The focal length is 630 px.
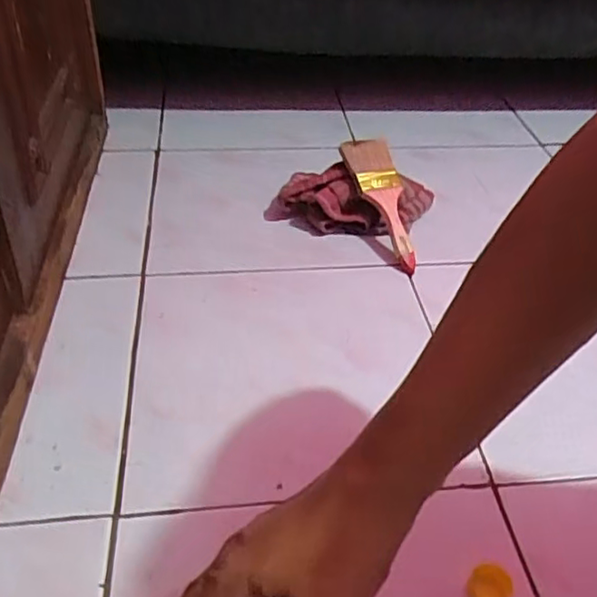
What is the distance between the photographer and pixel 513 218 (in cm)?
33.2

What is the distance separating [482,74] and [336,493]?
93.2 cm

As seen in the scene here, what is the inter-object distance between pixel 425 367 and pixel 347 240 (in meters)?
0.469

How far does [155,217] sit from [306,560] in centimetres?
61.7

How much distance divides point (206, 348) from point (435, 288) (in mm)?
288

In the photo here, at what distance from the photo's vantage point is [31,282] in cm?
63.3

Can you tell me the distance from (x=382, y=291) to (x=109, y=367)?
0.303 metres

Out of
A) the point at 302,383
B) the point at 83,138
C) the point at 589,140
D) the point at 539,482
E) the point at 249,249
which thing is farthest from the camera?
the point at 83,138

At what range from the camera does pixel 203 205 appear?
0.850 metres

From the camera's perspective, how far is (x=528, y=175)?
966 millimetres

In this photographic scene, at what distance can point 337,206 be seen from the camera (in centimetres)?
77.7

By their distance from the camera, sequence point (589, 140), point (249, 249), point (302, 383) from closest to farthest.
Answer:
point (589, 140) → point (302, 383) → point (249, 249)

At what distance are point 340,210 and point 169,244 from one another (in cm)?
21.6

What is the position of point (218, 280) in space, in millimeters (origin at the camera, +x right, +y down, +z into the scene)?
(-91, -20, 721)

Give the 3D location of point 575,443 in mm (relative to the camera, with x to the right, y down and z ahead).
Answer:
(238, 124, 540)

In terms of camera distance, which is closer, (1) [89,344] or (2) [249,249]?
(1) [89,344]

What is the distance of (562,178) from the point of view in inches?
12.62

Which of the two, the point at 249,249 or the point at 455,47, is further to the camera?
the point at 455,47

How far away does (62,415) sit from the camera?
55.6 cm

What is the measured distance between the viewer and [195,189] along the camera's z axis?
0.884m

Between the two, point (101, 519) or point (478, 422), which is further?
point (101, 519)

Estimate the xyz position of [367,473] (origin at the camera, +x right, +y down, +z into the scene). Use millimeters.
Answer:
(32, 80, 288)

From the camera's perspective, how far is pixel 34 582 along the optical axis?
44.7 cm
